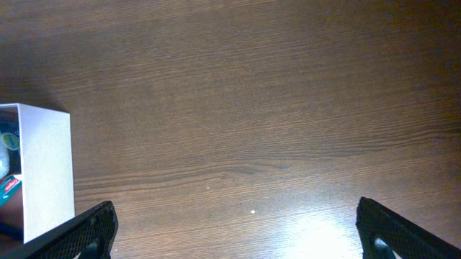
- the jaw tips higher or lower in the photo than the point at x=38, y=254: higher
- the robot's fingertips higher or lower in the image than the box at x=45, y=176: lower
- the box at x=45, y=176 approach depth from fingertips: 17.7 centimeters
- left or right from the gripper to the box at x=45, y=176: left
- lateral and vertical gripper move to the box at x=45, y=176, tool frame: 24.1 centimeters left / 11.2 centimeters down
